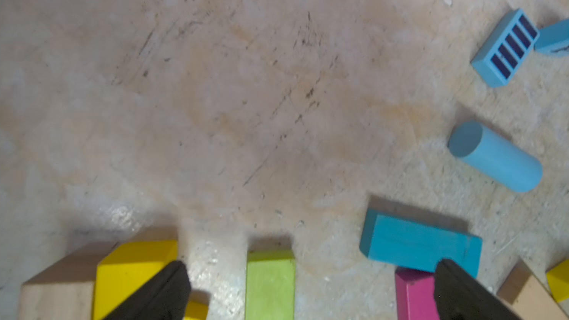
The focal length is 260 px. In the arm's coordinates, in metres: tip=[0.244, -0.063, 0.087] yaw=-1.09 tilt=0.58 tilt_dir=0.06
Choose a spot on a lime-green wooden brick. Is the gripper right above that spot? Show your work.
Lime-green wooden brick: pixel (270, 298)
Where the gripper would land: (278, 216)
Gap right in the image ≈ -0.007 m
Gap up in the image ≈ -0.043 m
Image right, in the arm's axes = (cos(yaw), sin(yaw)) = (cos(-1.09), sin(-1.09)) = (0.462, -0.887)
Image up, in the arm's axes = (-sin(yaw), cos(yaw)) = (0.887, 0.462)
Move = gap right × image right + gap up × image up = -0.007 × (0.462, -0.887) + (-0.043) × (0.887, 0.462) = (-0.041, -0.014) m
Goal = tip + move = (0.244, -0.063) + (-0.041, -0.014) = (0.203, -0.077) m
Length of the move = √((-0.041)² + (-0.014)²) = 0.043 m
Lined up (within 0.02 m)? 0.043 ≥ 0.02, so no
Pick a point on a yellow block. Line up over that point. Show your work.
Yellow block: pixel (129, 266)
Where the gripper would land: (278, 216)
Gap right in the image ≈ -0.077 m
Gap up in the image ≈ -0.012 m
Image right, in the arm's axes = (cos(yaw), sin(yaw)) = (cos(-1.09), sin(-1.09)) = (0.462, -0.887)
Image up, in the arm's axes = (-sin(yaw), cos(yaw)) = (0.887, 0.462)
Move = gap right × image right + gap up × image up = -0.077 × (0.462, -0.887) + (-0.012) × (0.887, 0.462) = (-0.046, 0.063) m
Goal = tip + move = (0.244, -0.063) + (-0.046, 0.063) = (0.198, 0.000) m
Length of the move = √((-0.046)² + 0.063²) = 0.078 m
Lined up to begin with (within 0.02 m)? 0.078 ≥ 0.02, so no
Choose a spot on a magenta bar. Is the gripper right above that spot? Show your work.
Magenta bar: pixel (414, 305)
Where the gripper would land: (278, 216)
Gap right in the image ≈ 0.091 m
Gap up in the image ≈ -0.059 m
Image right, in the arm's axes = (cos(yaw), sin(yaw)) = (cos(-1.09), sin(-1.09)) = (0.462, -0.887)
Image up, in the arm's axes = (-sin(yaw), cos(yaw)) = (0.887, 0.462)
Move = gap right × image right + gap up × image up = 0.091 × (0.462, -0.887) + (-0.059) × (0.887, 0.462) = (-0.010, -0.108) m
Goal = tip + move = (0.244, -0.063) + (-0.010, -0.108) = (0.234, -0.171) m
Length of the move = √((-0.010)² + (-0.108)²) = 0.108 m
Lined up (within 0.02 m)? 0.108 ≥ 0.02, so no
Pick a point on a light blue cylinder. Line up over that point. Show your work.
Light blue cylinder: pixel (493, 155)
Where the gripper would land: (278, 216)
Gap right in the image ≈ 0.146 m
Gap up in the image ≈ 0.037 m
Image right, in the arm's axes = (cos(yaw), sin(yaw)) = (cos(-1.09), sin(-1.09)) = (0.462, -0.887)
Image up, in the arm's axes = (-sin(yaw), cos(yaw)) = (0.887, 0.462)
Move = gap right × image right + gap up × image up = 0.146 × (0.462, -0.887) + 0.037 × (0.887, 0.462) = (0.100, -0.112) m
Goal = tip + move = (0.244, -0.063) + (0.100, -0.112) = (0.344, -0.175) m
Length of the move = √(0.100² + (-0.112)²) = 0.150 m
Lined up to begin with (within 0.02 m)? 0.150 ≥ 0.02, so no
